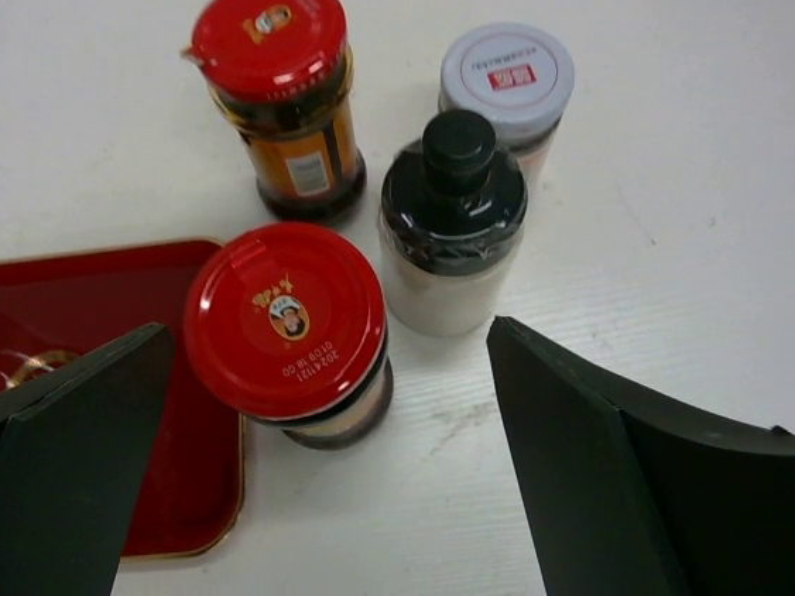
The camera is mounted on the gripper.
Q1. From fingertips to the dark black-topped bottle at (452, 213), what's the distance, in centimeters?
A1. 8.4 cm

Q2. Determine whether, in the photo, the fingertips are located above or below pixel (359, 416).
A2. above

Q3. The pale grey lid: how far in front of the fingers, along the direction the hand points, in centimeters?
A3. 15.1 cm

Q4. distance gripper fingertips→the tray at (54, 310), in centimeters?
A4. 25.2 cm

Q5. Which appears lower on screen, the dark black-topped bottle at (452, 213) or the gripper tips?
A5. the gripper tips

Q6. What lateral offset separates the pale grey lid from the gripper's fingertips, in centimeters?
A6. right 8.0 cm

